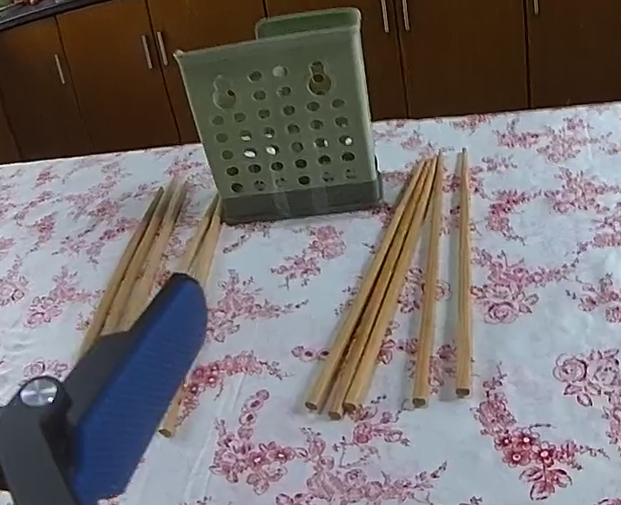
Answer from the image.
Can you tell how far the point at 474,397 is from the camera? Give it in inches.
9.9 in
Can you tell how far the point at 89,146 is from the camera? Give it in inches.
71.9 in
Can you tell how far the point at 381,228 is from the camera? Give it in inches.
15.3 in
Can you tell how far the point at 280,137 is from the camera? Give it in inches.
15.1 in
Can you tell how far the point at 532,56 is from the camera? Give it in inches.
55.0 in
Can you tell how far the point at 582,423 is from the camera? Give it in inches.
8.7 in
